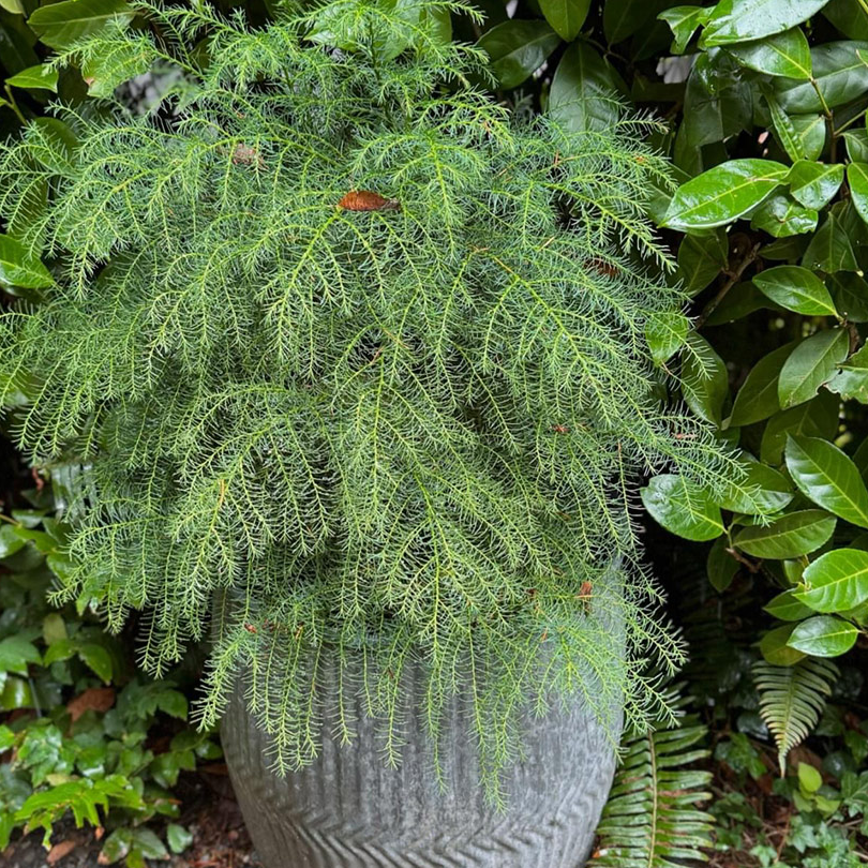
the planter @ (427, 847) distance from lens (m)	1.54
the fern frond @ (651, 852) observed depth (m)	1.73
